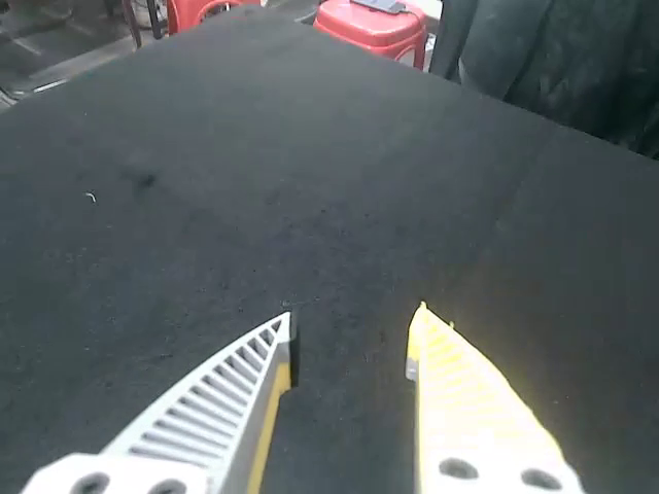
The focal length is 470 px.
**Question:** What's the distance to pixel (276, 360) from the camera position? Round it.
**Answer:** Approx. 11 centimeters.

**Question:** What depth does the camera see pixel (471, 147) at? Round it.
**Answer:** Approx. 40 centimeters.

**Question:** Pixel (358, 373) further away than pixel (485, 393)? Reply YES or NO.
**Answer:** YES.

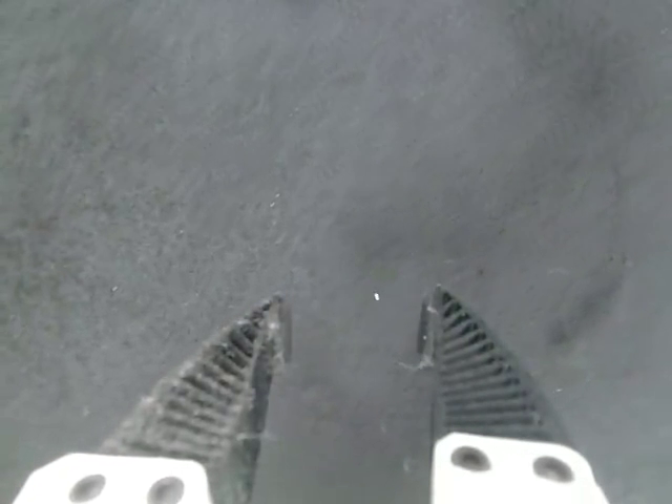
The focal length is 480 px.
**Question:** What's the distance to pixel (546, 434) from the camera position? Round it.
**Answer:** Approx. 8 centimeters.

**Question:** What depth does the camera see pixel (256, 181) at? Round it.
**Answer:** Approx. 15 centimeters.

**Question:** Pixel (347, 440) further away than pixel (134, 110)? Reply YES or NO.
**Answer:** YES.

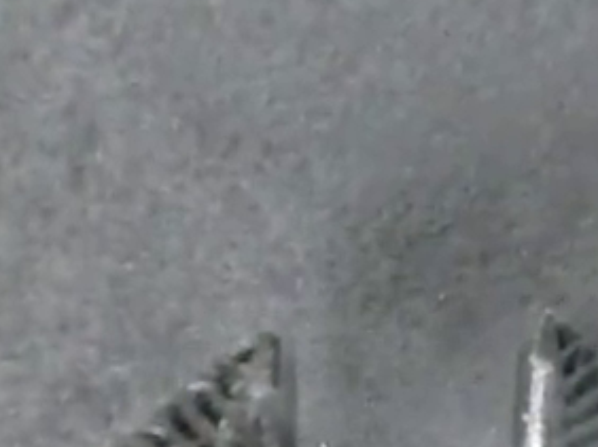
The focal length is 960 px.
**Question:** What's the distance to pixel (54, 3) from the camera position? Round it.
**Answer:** Approx. 12 centimeters.

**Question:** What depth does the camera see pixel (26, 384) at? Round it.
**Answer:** Approx. 14 centimeters.

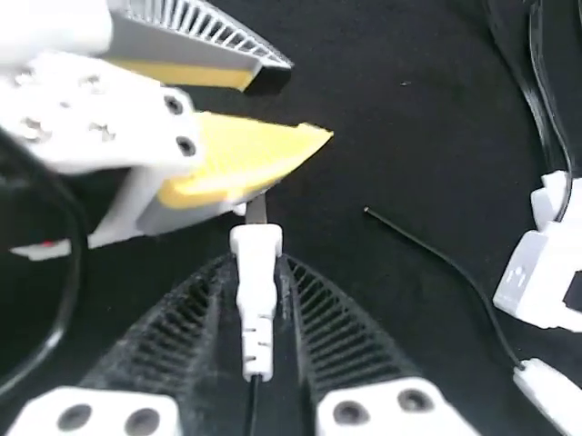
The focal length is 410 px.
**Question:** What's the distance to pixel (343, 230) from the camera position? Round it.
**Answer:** Approx. 23 centimeters.

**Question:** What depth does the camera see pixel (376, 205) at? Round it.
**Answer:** Approx. 23 centimeters.

